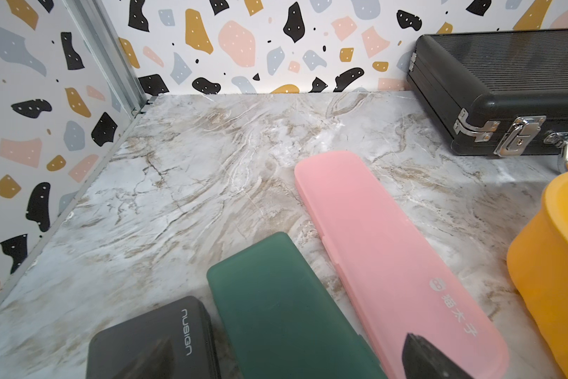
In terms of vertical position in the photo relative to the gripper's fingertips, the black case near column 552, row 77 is further up.
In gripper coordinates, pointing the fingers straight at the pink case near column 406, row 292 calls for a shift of 9 cm to the right and 4 cm down.
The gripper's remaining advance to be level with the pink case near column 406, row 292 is 7 cm.
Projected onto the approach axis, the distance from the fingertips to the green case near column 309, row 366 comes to 2 cm.
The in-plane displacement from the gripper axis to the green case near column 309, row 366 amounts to 1 cm to the right and 5 cm down.
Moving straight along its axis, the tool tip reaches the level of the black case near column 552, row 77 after 22 cm.
